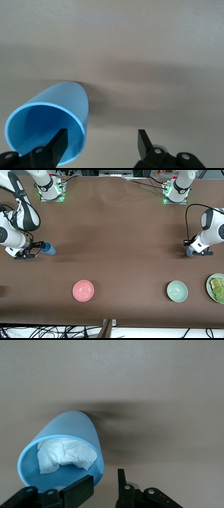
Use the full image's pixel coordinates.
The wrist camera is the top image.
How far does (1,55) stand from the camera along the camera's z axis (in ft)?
0.691

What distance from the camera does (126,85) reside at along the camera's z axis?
0.227 meters

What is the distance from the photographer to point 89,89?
229 mm

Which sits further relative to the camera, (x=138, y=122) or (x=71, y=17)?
(x=138, y=122)

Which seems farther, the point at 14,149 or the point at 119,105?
the point at 119,105

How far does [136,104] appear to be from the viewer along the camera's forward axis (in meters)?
0.238

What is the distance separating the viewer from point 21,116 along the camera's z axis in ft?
0.485

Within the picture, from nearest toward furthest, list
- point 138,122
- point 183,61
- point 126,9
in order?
point 126,9, point 183,61, point 138,122

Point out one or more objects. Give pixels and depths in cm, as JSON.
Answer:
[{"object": "empty cup", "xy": [52, 115], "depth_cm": 20.3}]

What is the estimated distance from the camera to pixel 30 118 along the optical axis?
0.540 ft

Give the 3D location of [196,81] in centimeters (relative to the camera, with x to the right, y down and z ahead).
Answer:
(13.9, -0.5, 22.5)

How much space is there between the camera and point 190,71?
219mm

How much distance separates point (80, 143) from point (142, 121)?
0.448ft

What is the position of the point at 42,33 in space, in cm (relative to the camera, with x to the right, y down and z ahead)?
(-10.5, -7.7, 20.0)

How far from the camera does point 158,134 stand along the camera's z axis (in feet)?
0.850

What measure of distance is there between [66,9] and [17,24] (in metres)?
0.077

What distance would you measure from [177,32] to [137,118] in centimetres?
15.6

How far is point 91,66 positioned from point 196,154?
275 millimetres
